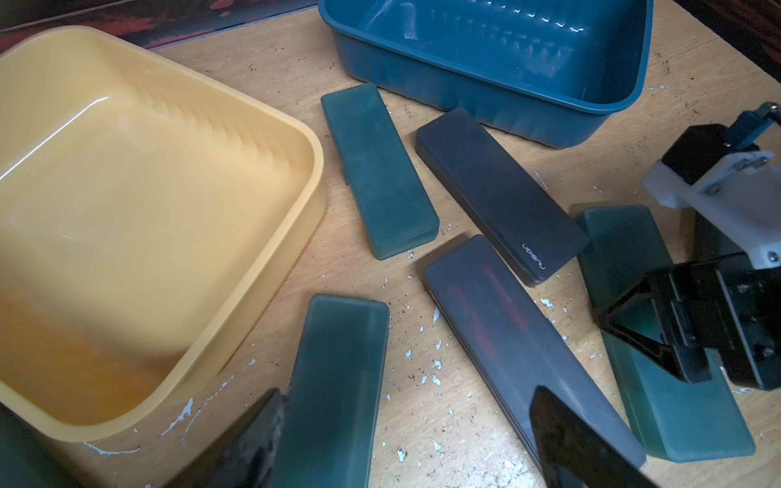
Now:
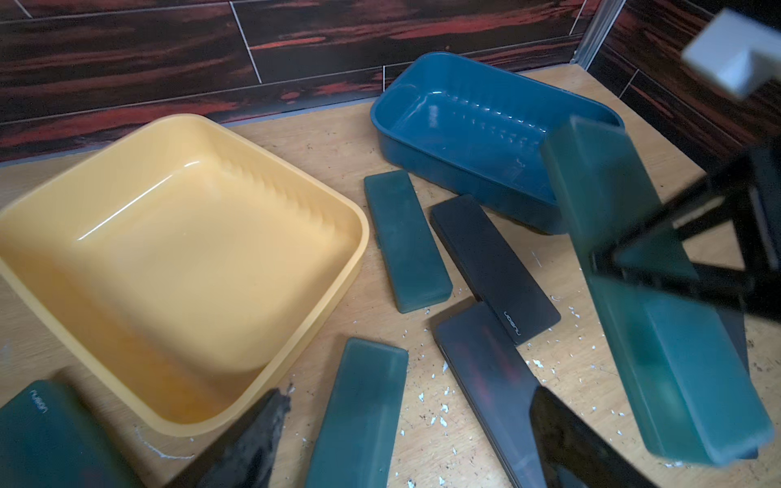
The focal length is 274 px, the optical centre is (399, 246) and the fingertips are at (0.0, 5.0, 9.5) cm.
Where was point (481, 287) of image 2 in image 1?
[488, 218]
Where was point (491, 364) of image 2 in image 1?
[493, 308]
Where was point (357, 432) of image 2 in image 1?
[331, 405]
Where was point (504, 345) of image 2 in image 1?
[508, 286]
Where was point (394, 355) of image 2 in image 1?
[371, 310]
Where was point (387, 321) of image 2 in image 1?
[362, 270]
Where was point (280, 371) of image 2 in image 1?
[225, 344]
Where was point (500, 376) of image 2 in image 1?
[505, 321]
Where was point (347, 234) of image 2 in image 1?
[303, 170]
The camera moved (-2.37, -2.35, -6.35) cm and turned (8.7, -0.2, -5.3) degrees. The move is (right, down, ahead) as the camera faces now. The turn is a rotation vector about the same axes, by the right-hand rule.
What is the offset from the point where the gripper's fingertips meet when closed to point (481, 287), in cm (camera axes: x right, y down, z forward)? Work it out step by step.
Match in image 1: (488, 218)
Lens distortion: small, but non-square pixels can throw off triangulation
Estimated depth: about 32.5 cm
Right of the camera: about 9.6 cm
Down from the camera: about 4.5 cm
From the fingertips = (right, down, depth) - fingertips = (9.6, 4.5, 32.5) - (0.0, 5.0, 9.5) = (9.6, -0.5, 23.0) cm
If I closed now, would that point be between the fingertips? no
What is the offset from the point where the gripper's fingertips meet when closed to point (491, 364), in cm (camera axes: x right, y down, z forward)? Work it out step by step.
Match in image 1: (493, 308)
Lens distortion: small
Corrected for the turn = (493, 308) rotated by (-8.7, 0.2, 5.3) degrees = (490, 363)
Parallax in x = 490 - 491 = -1 px, too small to triangulate
Estimated depth: about 28.2 cm
Right of the camera: about 9.4 cm
Down from the camera: about 11.3 cm
From the fingertips = (right, down, depth) - fingertips = (9.4, 11.3, 28.2) - (0.0, 5.0, 9.5) = (9.4, 6.3, 18.7) cm
If I closed now, would that point be between the fingertips? no
